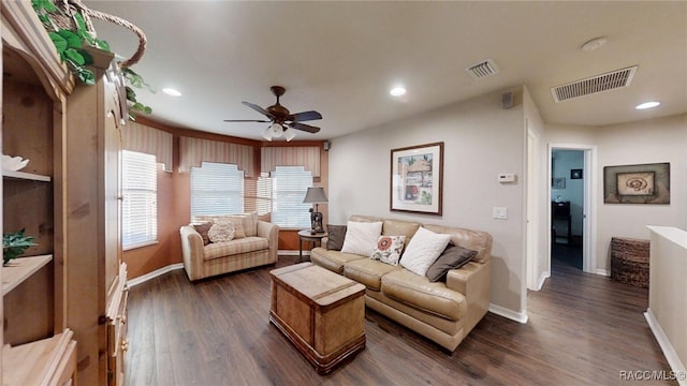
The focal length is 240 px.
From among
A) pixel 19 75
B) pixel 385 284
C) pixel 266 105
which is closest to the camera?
pixel 19 75

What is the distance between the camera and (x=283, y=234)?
4.98 meters

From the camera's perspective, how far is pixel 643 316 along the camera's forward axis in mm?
2547

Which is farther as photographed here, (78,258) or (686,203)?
(686,203)

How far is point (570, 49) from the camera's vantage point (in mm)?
1827

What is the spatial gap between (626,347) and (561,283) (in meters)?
1.60

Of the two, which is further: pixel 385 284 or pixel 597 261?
pixel 597 261

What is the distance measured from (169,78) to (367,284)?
2.84 metres

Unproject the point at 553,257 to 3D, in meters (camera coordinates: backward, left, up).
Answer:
(-4.81, -4.14, -1.28)

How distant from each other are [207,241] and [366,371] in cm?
307

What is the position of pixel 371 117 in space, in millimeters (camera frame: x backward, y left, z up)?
(-3523, -411, 1093)

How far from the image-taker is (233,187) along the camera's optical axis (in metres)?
4.74

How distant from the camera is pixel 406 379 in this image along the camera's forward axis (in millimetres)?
1751

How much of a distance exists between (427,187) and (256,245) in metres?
2.84

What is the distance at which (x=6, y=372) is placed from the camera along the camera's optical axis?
2.36 ft

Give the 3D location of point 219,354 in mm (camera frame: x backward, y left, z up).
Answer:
(-2004, 1018, -1327)

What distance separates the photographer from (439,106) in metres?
3.06

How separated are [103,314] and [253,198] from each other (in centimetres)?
404

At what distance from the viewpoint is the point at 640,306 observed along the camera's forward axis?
2.78 metres

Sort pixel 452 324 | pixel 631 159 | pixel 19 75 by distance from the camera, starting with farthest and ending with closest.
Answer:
pixel 631 159 → pixel 452 324 → pixel 19 75

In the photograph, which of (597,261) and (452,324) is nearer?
(452,324)

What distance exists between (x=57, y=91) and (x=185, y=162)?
11.8ft

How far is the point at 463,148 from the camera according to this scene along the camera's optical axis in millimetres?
2896
